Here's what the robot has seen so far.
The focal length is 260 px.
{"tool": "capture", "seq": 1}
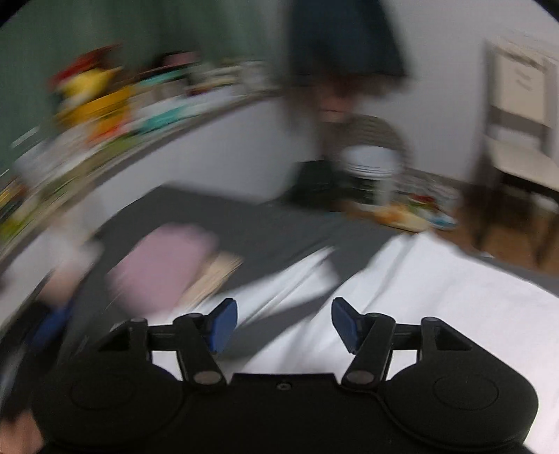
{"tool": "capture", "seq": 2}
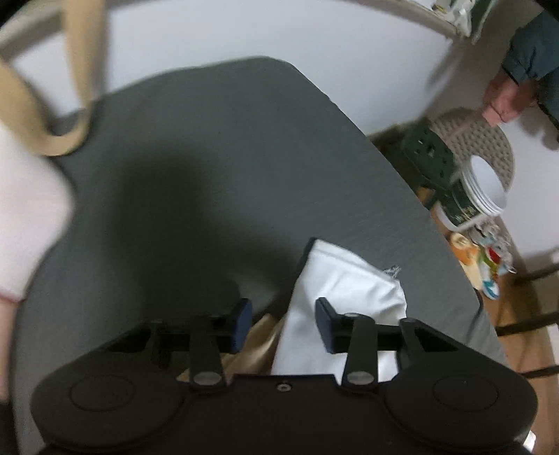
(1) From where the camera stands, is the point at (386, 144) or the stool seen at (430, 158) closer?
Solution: The stool seen at (430, 158).
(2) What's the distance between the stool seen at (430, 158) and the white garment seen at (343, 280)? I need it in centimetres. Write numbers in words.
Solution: Seventy-six centimetres.
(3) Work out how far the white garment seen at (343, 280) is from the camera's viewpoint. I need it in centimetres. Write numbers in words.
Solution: Twenty-one centimetres.
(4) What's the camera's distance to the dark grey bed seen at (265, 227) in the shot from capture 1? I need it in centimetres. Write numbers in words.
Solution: Forty-nine centimetres.
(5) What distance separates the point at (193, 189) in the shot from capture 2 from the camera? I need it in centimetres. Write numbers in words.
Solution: Twenty-one centimetres.
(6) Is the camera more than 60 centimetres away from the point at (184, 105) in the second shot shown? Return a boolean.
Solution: False
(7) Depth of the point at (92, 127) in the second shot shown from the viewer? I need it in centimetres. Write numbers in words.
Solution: Twenty-one centimetres.
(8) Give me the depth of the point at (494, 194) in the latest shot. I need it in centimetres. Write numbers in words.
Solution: Seventy-five centimetres.
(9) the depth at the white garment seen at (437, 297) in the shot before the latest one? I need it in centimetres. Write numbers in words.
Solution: Thirty centimetres.
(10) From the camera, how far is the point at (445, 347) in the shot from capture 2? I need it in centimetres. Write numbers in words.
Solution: Seven centimetres.
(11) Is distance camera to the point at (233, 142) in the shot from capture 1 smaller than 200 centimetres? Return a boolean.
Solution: True
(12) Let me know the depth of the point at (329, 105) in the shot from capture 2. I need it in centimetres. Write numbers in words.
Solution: Thirty centimetres.
